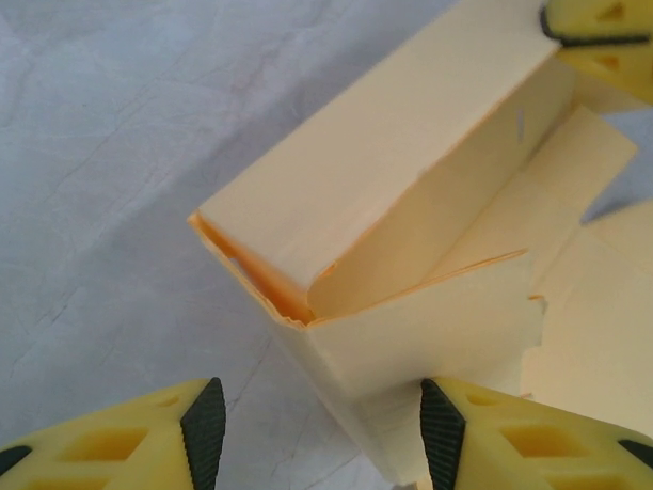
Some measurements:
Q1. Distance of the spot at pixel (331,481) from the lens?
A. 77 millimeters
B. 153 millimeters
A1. B.

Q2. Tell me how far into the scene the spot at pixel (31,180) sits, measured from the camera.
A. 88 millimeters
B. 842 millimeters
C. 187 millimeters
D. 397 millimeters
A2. C.

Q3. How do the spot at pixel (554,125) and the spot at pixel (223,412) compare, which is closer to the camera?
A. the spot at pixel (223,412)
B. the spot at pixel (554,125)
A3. A.

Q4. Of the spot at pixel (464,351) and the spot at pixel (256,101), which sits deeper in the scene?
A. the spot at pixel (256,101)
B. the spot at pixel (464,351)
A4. A.

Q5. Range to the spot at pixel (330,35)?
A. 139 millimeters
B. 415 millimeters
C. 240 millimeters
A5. C.

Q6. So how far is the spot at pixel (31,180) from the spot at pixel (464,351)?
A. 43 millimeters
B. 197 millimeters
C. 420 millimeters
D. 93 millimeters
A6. B.

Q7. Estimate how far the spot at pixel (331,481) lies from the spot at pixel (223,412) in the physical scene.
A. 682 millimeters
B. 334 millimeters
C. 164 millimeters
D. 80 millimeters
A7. D.

